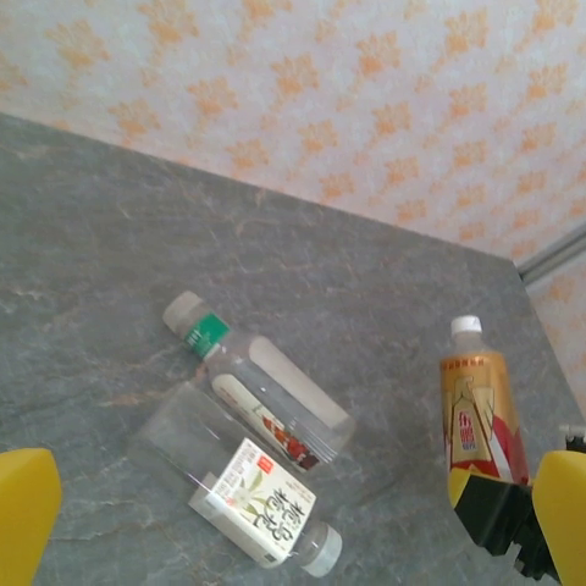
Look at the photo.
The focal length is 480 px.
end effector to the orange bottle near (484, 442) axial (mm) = 263
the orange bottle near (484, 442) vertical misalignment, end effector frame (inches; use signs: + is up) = -9.3
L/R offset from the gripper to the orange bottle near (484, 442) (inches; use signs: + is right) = 6.7
